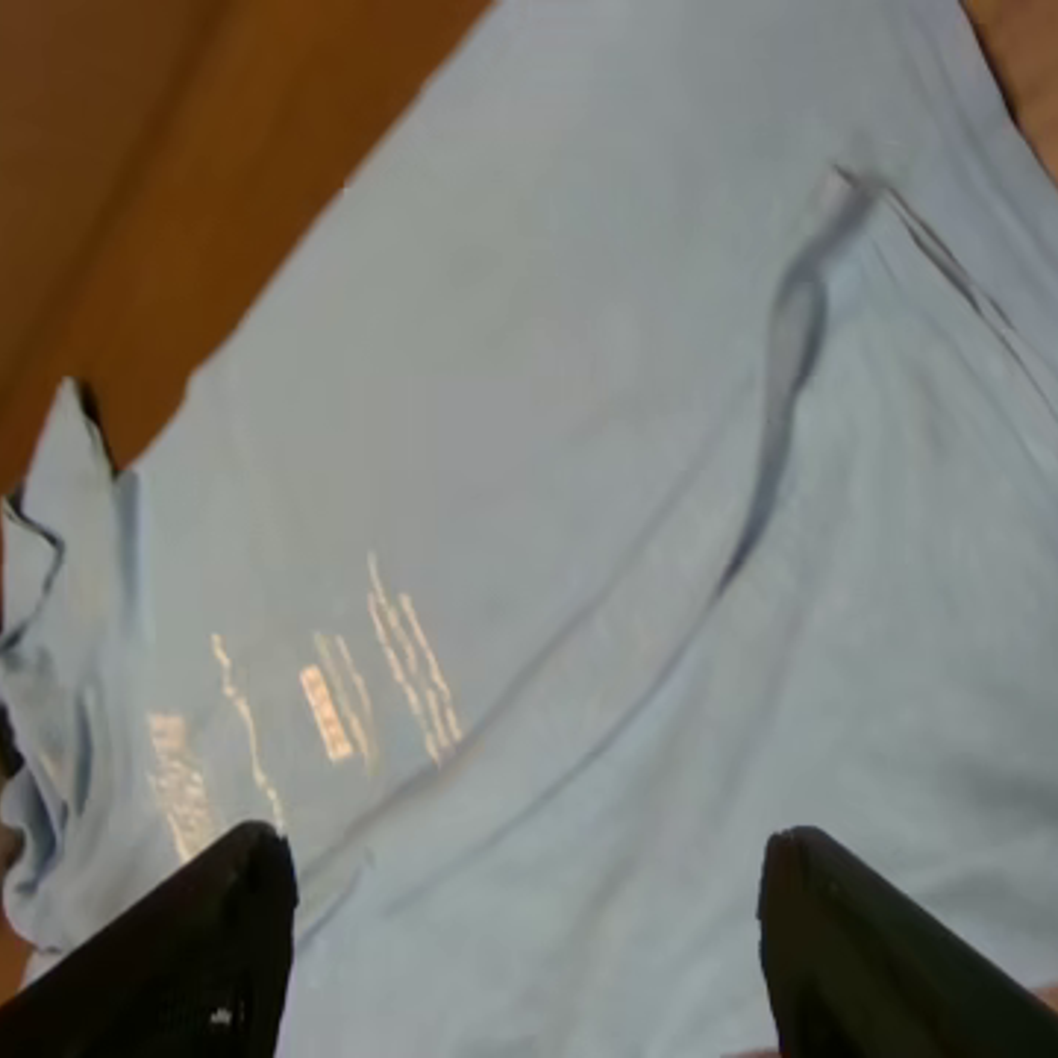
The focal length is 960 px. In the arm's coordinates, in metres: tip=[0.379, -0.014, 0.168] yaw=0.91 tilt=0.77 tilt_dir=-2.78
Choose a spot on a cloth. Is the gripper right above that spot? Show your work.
Cloth: at (686, 524)
Where the gripper would land: (992, 641)
Offset right in the picture ~ -0.087 m
Offset up in the picture ~ 0.025 m
Picture right, in the arm's axes = (cos(yaw), sin(yaw)) = (cos(0.91), sin(0.91)) = (0.614, 0.790)
Picture up, in the arm's axes = (-sin(yaw), cos(yaw)) = (-0.790, 0.614)
Move = offset right * picture right + offset up * picture up = -0.087 * (0.614, 0.790) + 0.025 * (-0.790, 0.614) = (-0.073, -0.053) m
New position = tip + move = (0.379, -0.014) + (-0.073, -0.053) = (0.306, -0.067) m
Length of the move = sqrt((-0.073)**2 + (-0.053)**2) = 0.090 m
Lined up (within 0.02 m)? 0.090 >= 0.02, so no
